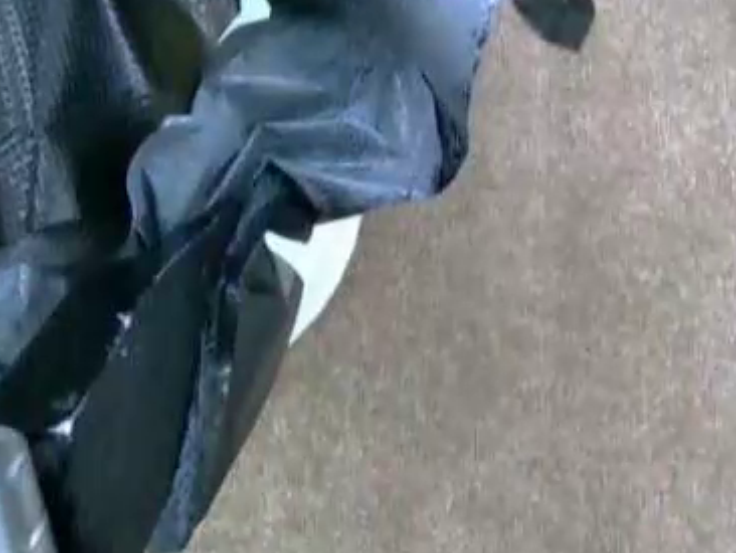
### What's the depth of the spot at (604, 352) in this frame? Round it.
Roughly 16 inches from the viewpoint.

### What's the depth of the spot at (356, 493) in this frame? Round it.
Roughly 15 inches from the viewpoint.

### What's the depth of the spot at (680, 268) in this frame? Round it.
Roughly 17 inches from the viewpoint.

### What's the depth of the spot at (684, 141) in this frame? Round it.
Roughly 18 inches from the viewpoint.

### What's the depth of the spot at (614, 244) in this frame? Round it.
Roughly 17 inches from the viewpoint.

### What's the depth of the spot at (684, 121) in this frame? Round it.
Roughly 19 inches from the viewpoint.

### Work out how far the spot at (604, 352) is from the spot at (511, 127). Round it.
Approximately 5 inches.

